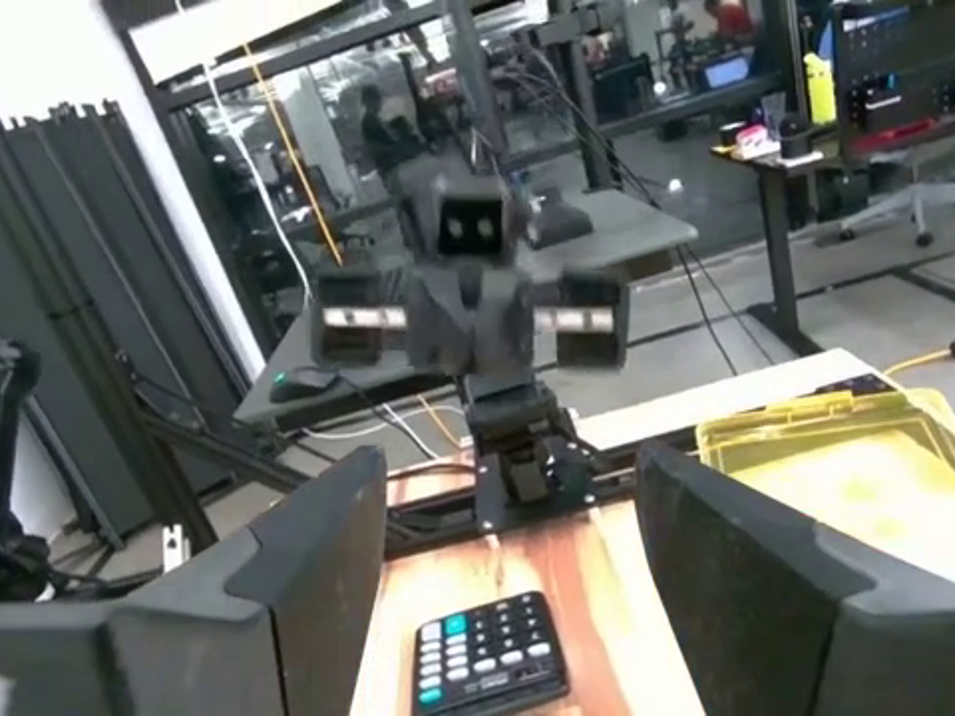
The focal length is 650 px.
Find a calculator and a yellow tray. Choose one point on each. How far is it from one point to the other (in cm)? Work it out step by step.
Calculator: at (492, 673), depth ≈ 47.4 cm
Yellow tray: at (854, 458), depth ≈ 60.2 cm
Difference across the image ≈ 37.3 cm
Depth difference = 60.2 − 47.4 = 12.8 cm
Distance = √(difference across the image² + depth difference²) = √(37.3² + 12.8²) = 39.4 cm
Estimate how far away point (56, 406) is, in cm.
268.8
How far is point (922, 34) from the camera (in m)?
1.877
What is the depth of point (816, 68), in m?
2.391
